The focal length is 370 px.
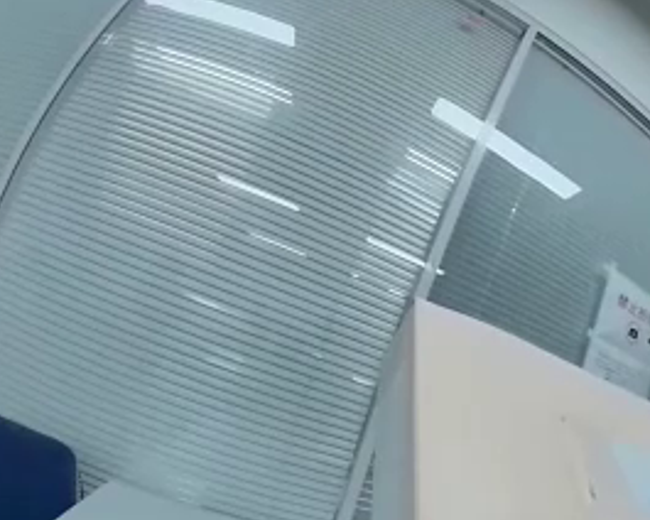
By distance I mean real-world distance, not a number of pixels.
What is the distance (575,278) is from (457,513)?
1018mm

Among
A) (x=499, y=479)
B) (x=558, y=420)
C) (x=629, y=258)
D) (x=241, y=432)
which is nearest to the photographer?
(x=499, y=479)

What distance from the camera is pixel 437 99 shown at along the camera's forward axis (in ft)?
3.196

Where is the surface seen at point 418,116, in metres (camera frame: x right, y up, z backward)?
(0.218, 0.379, -0.958)

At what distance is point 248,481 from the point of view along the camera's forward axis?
2.475 feet

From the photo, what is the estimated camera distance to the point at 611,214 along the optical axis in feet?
3.014

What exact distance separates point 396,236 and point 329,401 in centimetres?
40.8

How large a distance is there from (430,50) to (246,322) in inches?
34.06

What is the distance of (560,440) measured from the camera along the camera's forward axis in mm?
104

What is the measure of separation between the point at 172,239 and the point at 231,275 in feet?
0.513

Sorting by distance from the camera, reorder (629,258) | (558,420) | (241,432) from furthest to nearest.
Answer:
(629,258) → (241,432) → (558,420)

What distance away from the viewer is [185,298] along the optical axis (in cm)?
84.1

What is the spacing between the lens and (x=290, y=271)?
0.858 m

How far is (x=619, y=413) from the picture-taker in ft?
0.405

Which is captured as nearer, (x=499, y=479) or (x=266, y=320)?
(x=499, y=479)

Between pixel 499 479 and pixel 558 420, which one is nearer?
pixel 499 479

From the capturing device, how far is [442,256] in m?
0.878

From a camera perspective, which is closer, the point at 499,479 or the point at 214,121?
the point at 499,479

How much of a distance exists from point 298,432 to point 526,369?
0.740m

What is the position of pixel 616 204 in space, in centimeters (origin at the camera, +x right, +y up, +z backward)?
(86.4, 22.9, -92.7)

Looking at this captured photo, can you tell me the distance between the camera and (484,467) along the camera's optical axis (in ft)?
0.310

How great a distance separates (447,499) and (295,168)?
87.6 centimetres

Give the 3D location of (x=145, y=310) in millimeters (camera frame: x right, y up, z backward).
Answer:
(-390, -92, -833)
